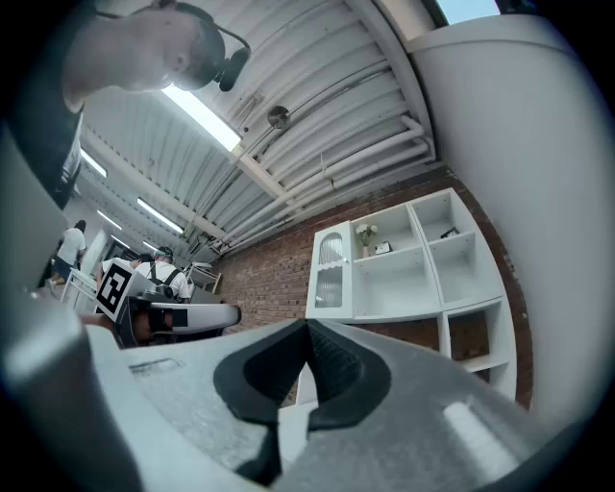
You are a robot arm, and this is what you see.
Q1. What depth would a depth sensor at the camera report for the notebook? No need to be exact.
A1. This photo doesn't show any notebook.

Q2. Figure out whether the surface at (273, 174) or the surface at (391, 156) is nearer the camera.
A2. Looks like the surface at (391, 156).

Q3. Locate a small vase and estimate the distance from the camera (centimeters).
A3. (366, 235), 91 cm

